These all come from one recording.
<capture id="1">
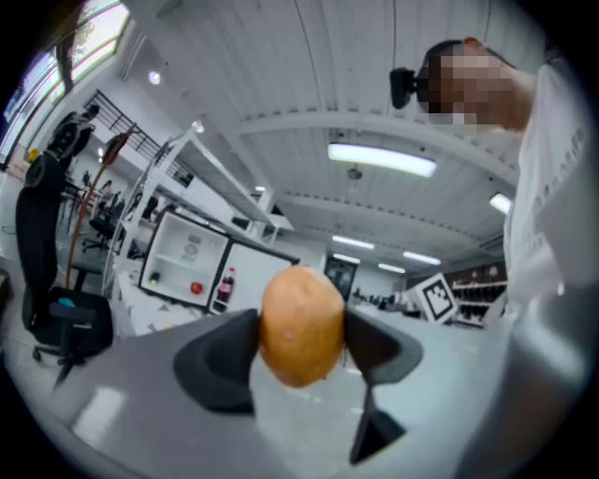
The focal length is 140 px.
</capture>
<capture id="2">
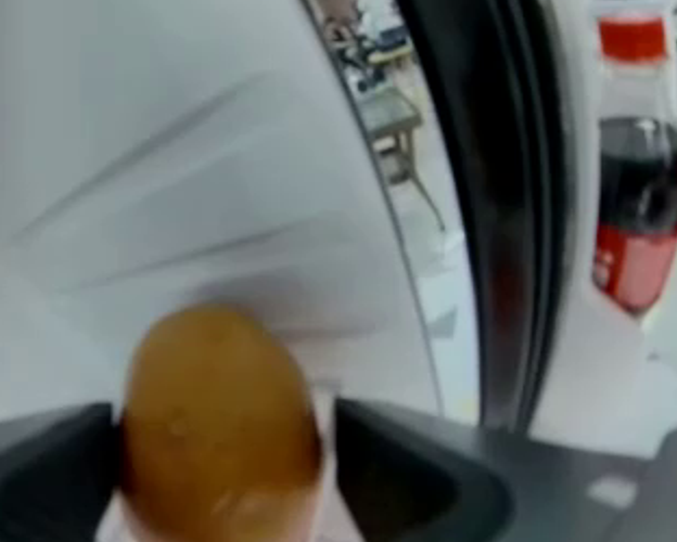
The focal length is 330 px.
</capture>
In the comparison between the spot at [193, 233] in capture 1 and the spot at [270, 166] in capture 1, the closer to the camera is the spot at [193, 233] in capture 1.
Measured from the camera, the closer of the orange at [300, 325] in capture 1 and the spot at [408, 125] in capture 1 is the orange at [300, 325] in capture 1.
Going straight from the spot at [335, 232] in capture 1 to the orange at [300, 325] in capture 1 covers 4.7 m.
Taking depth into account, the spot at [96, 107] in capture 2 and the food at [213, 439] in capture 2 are 0.1 m apart.
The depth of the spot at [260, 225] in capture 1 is 2.7 m.
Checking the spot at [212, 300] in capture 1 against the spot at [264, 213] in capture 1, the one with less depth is the spot at [212, 300] in capture 1.
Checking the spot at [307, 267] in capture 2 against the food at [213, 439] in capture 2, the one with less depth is the food at [213, 439] in capture 2.
